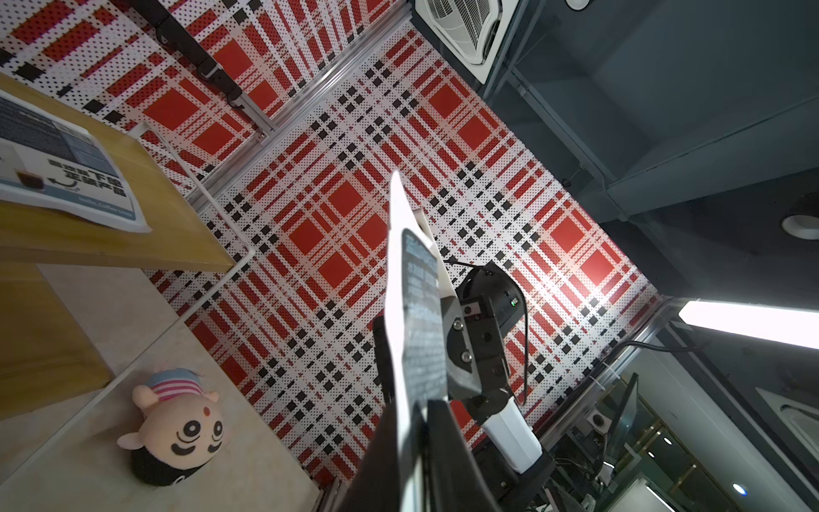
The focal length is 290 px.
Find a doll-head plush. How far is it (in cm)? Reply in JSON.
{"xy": [177, 440], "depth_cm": 41.0}
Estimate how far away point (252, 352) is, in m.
0.752
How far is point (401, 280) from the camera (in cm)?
9.5
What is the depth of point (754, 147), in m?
1.609
